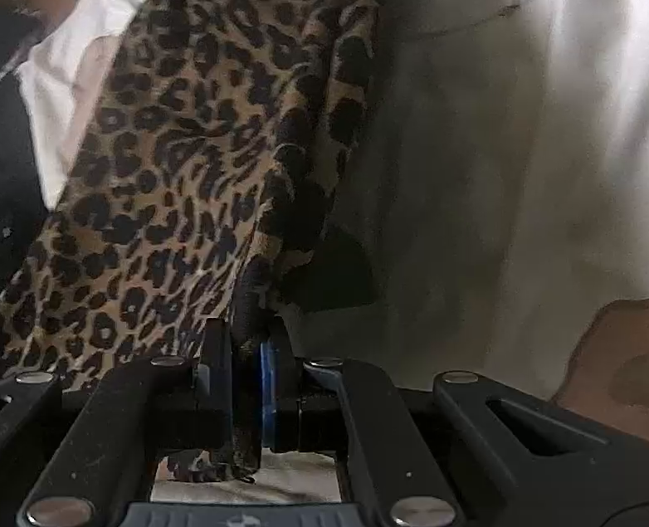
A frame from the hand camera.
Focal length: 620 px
| camera depth of point x=27, y=79 | 61.0cm |
| point x=539, y=41 camera range | 25.4cm |
| point x=500, y=402 compared to point x=486, y=177, nearer | point x=500, y=402 |
| point x=608, y=61 vs point x=355, y=241 nearer | point x=608, y=61 |
| camera depth of point x=446, y=295 | 26.3cm |
